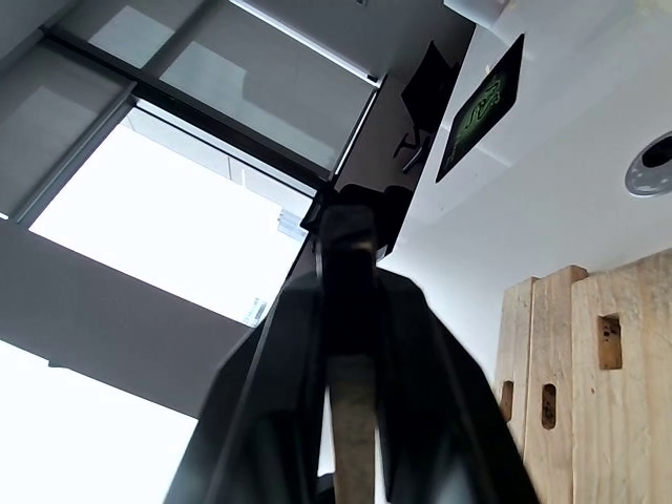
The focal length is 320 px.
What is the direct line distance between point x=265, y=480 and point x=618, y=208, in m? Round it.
0.32 metres

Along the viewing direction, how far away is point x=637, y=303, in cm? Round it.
18 centimetres

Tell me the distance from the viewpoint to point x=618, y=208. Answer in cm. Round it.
26 centimetres

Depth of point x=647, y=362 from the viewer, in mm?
165 millimetres

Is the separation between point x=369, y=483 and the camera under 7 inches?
yes

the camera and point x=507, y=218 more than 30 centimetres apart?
yes

